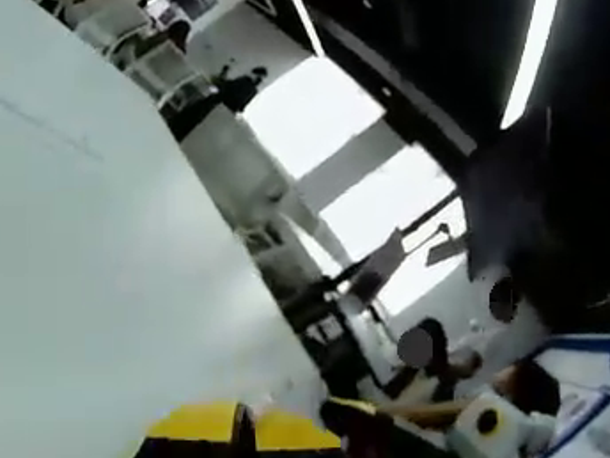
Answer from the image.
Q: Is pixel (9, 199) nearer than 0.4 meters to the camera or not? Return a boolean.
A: True
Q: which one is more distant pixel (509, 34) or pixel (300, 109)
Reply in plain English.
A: Pixel (300, 109) sits farther back.
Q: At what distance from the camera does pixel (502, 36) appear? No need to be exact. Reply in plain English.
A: About 2.3 meters.
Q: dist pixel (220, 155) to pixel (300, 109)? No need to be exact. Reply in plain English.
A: Straight line: 4.1 meters.
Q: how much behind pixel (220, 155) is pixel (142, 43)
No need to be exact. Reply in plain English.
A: The gap is 1.2 meters.
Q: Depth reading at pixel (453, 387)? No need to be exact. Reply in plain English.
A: Somewhere near 1.6 meters.
